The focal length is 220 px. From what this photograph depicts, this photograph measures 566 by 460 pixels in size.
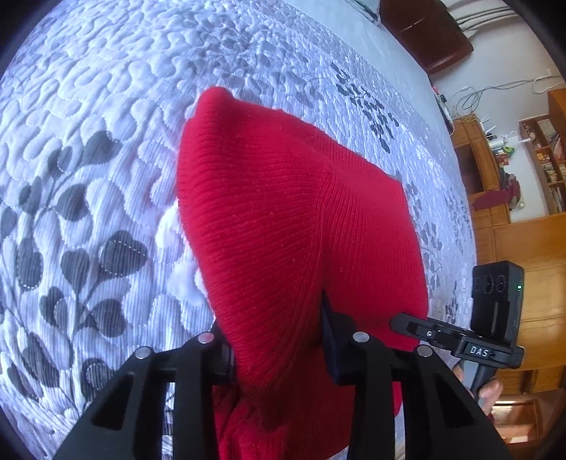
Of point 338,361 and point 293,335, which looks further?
point 293,335

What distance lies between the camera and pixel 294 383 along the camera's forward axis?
8.8 cm

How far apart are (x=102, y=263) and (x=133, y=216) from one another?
29mm

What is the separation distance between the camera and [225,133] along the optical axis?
110 millimetres

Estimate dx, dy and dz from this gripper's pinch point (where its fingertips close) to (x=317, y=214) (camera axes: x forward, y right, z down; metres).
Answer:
(0.001, 0.022, -0.051)

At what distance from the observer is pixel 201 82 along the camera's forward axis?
12.8 cm

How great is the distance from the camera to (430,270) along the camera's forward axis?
29.0 centimetres

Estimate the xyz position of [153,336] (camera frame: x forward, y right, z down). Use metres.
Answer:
(0.088, -0.065, 0.048)

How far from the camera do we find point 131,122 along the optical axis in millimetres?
94

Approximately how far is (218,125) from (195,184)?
4.1cm

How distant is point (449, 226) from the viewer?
387mm

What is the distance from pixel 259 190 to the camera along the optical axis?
0.111 meters

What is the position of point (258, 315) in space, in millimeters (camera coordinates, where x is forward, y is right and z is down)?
(88, -10, 31)

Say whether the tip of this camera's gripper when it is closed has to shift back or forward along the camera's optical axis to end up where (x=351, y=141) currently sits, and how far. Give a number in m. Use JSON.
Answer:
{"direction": "forward", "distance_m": 0.103}

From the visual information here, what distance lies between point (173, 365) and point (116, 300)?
0.046 metres

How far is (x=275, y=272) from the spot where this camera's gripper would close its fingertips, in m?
0.037

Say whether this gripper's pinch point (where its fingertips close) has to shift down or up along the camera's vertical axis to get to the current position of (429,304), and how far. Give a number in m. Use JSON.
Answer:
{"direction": "down", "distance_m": 0.063}

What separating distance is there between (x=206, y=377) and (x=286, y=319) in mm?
44

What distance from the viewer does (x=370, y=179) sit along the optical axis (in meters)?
0.203

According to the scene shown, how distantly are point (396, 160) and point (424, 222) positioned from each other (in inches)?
4.47

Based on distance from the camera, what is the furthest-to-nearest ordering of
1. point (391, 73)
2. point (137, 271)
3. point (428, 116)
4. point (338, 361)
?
1. point (428, 116)
2. point (391, 73)
3. point (137, 271)
4. point (338, 361)

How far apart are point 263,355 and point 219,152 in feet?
0.325

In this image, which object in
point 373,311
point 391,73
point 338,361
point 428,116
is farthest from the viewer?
point 428,116

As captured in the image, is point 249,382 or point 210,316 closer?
point 249,382

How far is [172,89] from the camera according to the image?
0.364 feet

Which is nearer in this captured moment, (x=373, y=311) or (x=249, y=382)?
(x=249, y=382)

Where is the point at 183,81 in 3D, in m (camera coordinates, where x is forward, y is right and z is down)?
(0.117, -0.073, -0.119)
